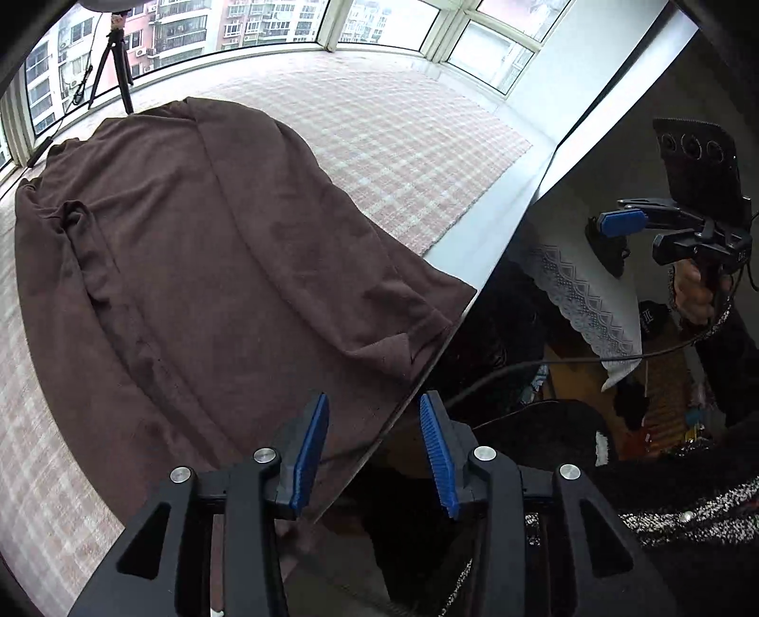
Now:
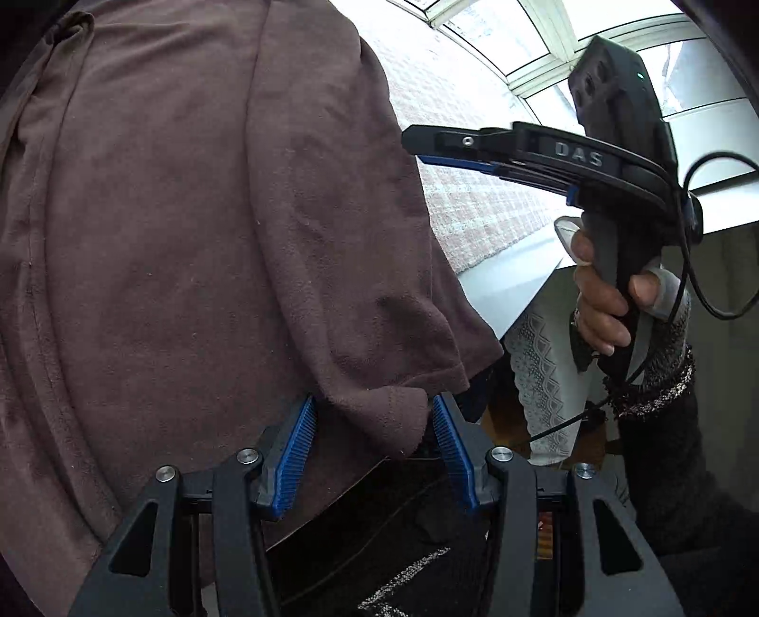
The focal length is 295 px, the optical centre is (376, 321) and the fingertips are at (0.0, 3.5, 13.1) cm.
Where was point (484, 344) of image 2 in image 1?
[460, 291]
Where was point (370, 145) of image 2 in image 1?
[320, 203]
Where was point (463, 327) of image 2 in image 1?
[438, 287]
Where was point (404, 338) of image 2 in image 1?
[391, 310]
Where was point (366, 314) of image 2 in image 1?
[358, 306]
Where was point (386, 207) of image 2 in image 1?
[346, 239]
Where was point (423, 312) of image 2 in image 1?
[392, 291]
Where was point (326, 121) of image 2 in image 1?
[285, 204]
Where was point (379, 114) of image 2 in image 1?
[316, 179]
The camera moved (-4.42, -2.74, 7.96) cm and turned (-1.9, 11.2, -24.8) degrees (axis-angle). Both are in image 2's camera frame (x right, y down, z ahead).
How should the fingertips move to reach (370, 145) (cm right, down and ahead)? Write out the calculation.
In image 1: (320, 203)
Lens distortion: significant, but it mostly cancels in the depth
Corrected for the turn = (320, 203) rotated by (1.9, -11.2, 24.8) degrees = (319, 161)
Disparity in x = 319 − 370 = -51 px
Pixels from centre = 319 − 376 = -57 px
Depth = (focal length × move right − pixels from centre × move ahead) ÷ disparity = (295 × (-4.42) − (-57) × 7.96) ÷ (-51) = (-1303.9 − (-453.72)) ÷ (-51) = -850.18 ÷ (-51) = 16.7 cm
Right of the camera ≈ -0.4 cm
Down from the camera ≈ -11.4 cm
Offset = (right, down, depth) − fingertips = (-0.4, -11.4, 16.7) − (0.0, 3.5, 13.1) = (-0.4, -14.9, 3.6) cm
Between the fingers? no
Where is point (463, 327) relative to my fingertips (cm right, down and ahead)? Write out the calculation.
In image 1: (438, 287)
Lens distortion: small
Corrected for the turn = (438, 287) rotated by (1.9, -11.2, 24.8) degrees = (392, 295)
Disparity in x = 392 − 463 = -71 px
Pixels from centre = 392 − 376 = 16 px
Depth = (focal length × move right − pixels from centre × move ahead) ÷ disparity = (295 × (-4.42) − 16 × 7.96) ÷ (-71) = (-1303.9 − 127.36) ÷ (-71) = -1431.26 ÷ (-71) = 20.2 cm
Right of the camera ≈ 6.1 cm
Down from the camera ≈ 0.4 cm
Offset = (right, down, depth) − fingertips = (6.1, 0.4, 20.2) − (0.0, 3.5, 13.1) = (6.1, -3.1, 7.1) cm
Between the fingers? no
